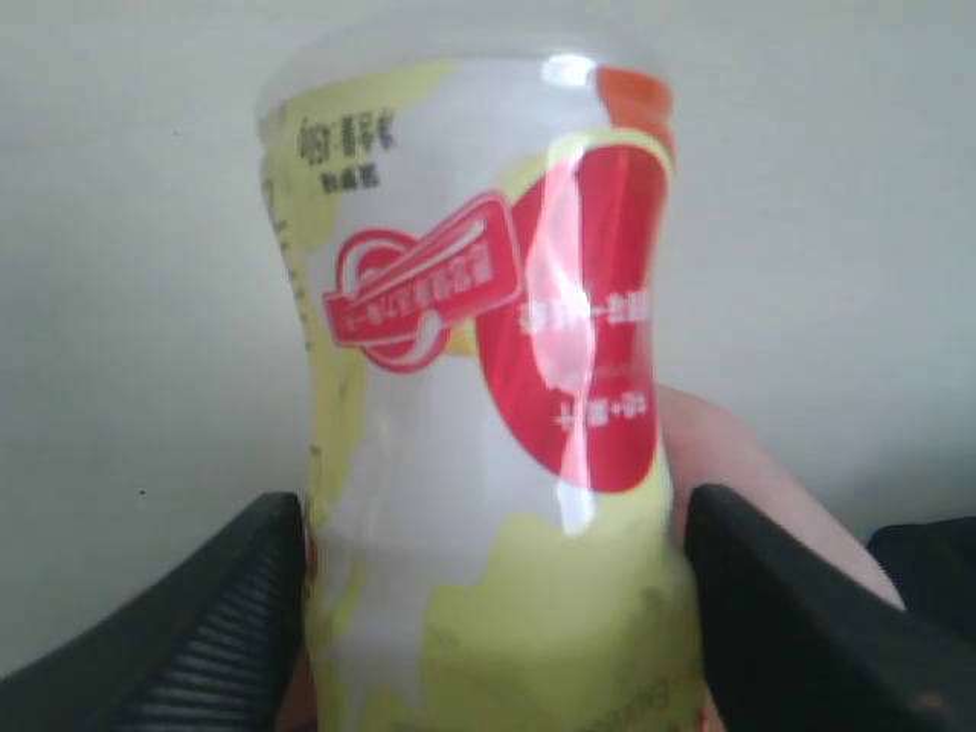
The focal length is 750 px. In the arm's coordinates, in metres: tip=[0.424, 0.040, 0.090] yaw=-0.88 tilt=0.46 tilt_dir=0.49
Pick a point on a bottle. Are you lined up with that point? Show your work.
Bottle: pixel (468, 163)
Spot straight below the gripper: (494, 547)
Error right in the picture ≈ -0.009 m
Error up in the picture ≈ 0.050 m
Picture right, in the arm's axes = (cos(yaw), sin(yaw)) = (cos(-0.88), sin(-0.88)) = (0.637, -0.771)
Picture up, in the arm's axes = (-sin(yaw), cos(yaw)) = (0.771, 0.637)
Move = error right × picture right + error up × picture up = -0.009 × (0.637, -0.771) + 0.050 × (0.771, 0.637) = (0.033, 0.039) m
New position = tip + move = (0.424, 0.040) + (0.033, 0.039) = (0.457, 0.079) m
Distance to move = √(0.033² + 0.039²) = 0.051 m
Lined up (within 0.02 m)? 0.051 ≥ 0.02, so no
